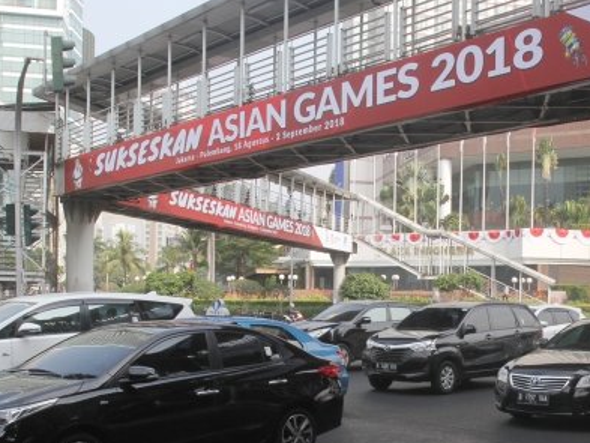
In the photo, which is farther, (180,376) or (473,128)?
(473,128)

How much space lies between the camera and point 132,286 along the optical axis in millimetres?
50700

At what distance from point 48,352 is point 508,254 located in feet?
178

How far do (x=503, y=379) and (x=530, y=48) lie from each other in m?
5.44

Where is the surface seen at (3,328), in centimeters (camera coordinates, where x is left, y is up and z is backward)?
(395, -145, -1143)

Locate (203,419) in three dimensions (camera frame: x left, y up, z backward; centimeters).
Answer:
(85, -184, -769)

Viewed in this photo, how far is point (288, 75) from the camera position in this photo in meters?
18.5

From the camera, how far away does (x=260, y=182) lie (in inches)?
1449

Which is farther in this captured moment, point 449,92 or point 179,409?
point 449,92

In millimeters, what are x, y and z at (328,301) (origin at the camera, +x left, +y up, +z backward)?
(-1813, -4355, -45089)

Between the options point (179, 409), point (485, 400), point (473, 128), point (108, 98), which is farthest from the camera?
point (108, 98)

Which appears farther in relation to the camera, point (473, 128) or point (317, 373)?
point (473, 128)

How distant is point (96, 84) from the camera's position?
28.5 meters

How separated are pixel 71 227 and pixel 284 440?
2207 centimetres

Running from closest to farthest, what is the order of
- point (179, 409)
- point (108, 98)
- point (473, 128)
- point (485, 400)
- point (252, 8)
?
point (179, 409) → point (485, 400) → point (473, 128) → point (252, 8) → point (108, 98)

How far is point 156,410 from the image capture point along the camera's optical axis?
735cm

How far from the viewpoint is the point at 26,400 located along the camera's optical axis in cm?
673

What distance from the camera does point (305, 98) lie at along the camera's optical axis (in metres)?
17.5

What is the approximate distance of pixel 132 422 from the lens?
23.5 ft

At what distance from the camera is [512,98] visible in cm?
1345

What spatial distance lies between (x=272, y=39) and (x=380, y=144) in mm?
6027

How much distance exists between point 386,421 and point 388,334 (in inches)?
141

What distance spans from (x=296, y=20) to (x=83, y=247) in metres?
12.2
